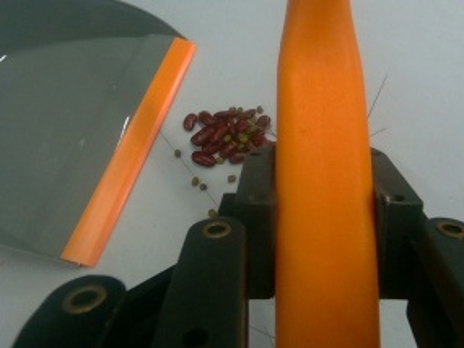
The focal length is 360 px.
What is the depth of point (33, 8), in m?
0.239
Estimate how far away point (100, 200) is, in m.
0.202
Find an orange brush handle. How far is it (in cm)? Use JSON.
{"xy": [326, 290], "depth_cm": 7.4}
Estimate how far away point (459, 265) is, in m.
0.060
